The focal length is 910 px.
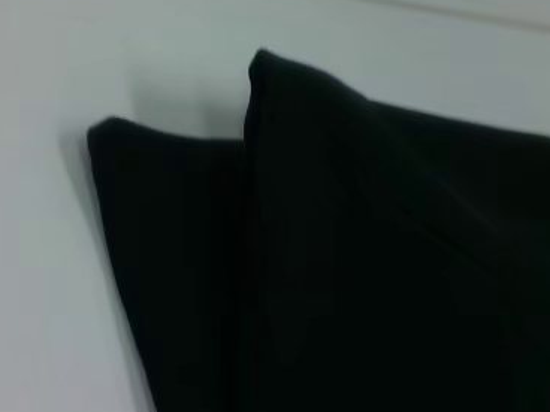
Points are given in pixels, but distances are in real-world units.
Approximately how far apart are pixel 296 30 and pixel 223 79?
54 mm

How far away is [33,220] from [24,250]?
0.011 meters

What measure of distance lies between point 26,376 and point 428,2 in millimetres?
281

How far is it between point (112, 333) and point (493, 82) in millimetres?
235

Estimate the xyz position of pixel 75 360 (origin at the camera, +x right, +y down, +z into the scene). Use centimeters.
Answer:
(-5.1, 4.0, 23.1)

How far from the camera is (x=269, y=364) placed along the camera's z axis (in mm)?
251

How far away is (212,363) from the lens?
249 mm

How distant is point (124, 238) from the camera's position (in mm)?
261

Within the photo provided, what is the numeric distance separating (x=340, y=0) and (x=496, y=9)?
97 mm

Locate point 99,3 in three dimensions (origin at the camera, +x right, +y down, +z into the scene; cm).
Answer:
(-6.4, -7.4, 32.6)

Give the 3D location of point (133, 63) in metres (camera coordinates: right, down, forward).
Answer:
(-0.049, -0.050, 0.313)

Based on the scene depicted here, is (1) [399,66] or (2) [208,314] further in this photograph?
(1) [399,66]

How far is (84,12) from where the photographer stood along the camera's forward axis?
1.048ft

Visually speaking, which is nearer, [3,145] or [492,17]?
[3,145]

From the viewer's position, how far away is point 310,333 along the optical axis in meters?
0.258

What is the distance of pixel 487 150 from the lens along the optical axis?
1.183 ft

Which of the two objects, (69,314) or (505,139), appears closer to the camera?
(69,314)

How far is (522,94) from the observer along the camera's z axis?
0.413 meters

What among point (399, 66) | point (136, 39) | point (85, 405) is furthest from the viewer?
point (399, 66)

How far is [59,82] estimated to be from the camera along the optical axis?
0.958ft

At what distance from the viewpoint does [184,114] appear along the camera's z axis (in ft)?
1.010

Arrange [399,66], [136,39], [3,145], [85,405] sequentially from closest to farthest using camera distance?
[85,405] → [3,145] → [136,39] → [399,66]

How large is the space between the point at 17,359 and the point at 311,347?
0.266ft
